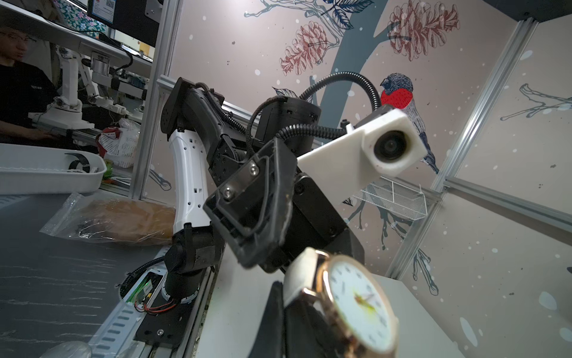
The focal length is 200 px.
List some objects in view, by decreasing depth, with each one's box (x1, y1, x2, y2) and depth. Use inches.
- clear plastic bag: [97, 118, 140, 168]; 30.9 in
- clear plastic bag: [40, 193, 175, 245]; 17.3 in

